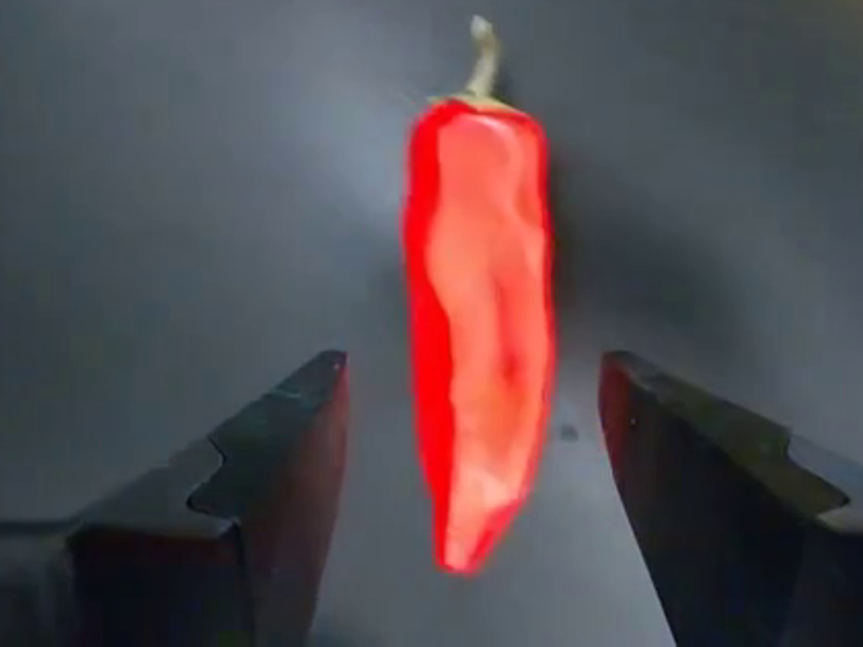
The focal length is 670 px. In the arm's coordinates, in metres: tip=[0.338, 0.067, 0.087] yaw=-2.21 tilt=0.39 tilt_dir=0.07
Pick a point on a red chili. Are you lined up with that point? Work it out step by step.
Red chili: pixel (479, 319)
Where the gripper would land: (535, 331)
Error right in the picture ≈ -0.014 m
Error up in the picture ≈ 0.002 m
Picture right, in the arm's axes = (cos(yaw), sin(yaw)) = (cos(-2.21), sin(-2.21)) = (-0.597, -0.803)
Picture up, in the arm's axes = (-sin(yaw), cos(yaw)) = (0.803, -0.597)
Move = error right · picture right + error up · picture up = -0.014 · (-0.597, -0.803) + 0.002 · (0.803, -0.597) = (0.010, 0.010) m
New position = tip + move = (0.338, 0.067) + (0.010, 0.010) = (0.348, 0.077) m
Distance to move = √(0.010² + 0.010²) = 0.014 m
Lined up (within 0.02 m)? 0.014 < 0.02, so yes
